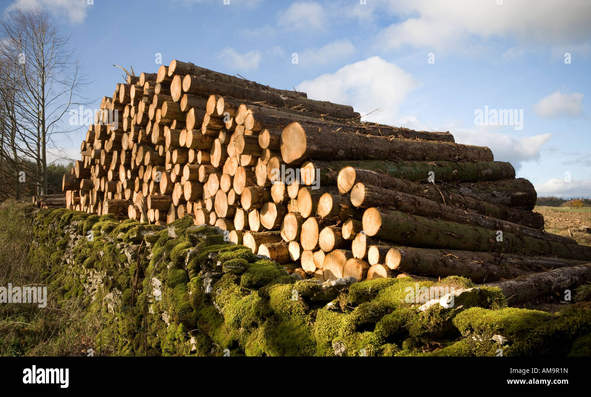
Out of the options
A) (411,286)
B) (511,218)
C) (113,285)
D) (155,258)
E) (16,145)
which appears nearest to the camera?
(411,286)

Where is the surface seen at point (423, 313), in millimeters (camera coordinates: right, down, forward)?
(755, 672, 2182)

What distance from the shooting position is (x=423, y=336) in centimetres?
215

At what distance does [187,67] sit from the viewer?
778 centimetres

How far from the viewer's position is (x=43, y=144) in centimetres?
1773

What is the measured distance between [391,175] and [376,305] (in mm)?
4040

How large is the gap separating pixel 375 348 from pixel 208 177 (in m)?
5.41

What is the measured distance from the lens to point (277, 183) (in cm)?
566

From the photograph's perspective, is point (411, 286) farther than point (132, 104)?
No

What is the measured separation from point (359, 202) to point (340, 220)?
1.26 ft

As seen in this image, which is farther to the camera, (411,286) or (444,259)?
(444,259)

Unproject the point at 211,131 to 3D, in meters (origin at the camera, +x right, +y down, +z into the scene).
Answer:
(-1.58, -1.26, 7.00)

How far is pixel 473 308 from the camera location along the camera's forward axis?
214 cm

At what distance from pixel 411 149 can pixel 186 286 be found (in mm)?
4902

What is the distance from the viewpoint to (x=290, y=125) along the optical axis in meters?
5.61

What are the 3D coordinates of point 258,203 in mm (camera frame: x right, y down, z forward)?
(-588, 84, 5965)

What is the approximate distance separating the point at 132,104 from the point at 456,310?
29.5ft

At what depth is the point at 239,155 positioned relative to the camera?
6.43 metres

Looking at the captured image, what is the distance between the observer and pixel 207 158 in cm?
727

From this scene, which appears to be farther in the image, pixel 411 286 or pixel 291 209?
pixel 291 209

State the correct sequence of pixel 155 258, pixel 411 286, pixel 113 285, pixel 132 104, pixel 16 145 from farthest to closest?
pixel 16 145
pixel 132 104
pixel 113 285
pixel 155 258
pixel 411 286

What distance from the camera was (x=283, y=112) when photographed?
23.1 ft

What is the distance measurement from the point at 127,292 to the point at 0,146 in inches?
665
